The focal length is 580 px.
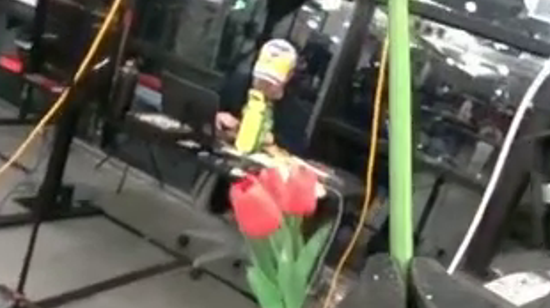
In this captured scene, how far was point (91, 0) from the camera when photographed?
2.268 meters

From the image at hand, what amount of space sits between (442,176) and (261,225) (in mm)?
3282

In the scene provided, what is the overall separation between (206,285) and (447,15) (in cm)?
216.0

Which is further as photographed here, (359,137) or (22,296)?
(359,137)

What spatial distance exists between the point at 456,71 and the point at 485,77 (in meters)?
0.177

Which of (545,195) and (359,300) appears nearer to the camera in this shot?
(359,300)

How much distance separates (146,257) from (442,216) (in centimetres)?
182.6

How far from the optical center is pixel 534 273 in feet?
3.640

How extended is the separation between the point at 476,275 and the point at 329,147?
260.1cm

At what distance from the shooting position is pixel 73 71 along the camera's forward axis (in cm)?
229.0

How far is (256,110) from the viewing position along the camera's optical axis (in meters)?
2.398

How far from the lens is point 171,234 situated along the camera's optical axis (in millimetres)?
3281

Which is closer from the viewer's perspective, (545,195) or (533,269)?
(545,195)

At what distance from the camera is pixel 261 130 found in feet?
7.963

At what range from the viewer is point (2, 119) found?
423.3 centimetres

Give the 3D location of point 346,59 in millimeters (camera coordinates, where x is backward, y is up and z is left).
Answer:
(-3463, 567, -443)

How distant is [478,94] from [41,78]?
7.936 feet

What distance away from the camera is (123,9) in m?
2.195

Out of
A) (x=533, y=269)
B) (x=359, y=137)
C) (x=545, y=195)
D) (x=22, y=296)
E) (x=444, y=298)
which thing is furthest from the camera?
(x=359, y=137)

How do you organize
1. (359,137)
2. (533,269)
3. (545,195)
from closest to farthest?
(545,195), (533,269), (359,137)

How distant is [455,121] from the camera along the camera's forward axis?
3.524 m

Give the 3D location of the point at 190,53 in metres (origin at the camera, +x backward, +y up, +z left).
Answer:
(-3.806, 0.638, 0.523)

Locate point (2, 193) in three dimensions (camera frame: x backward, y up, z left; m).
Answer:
(-3.141, -0.214, 1.403)
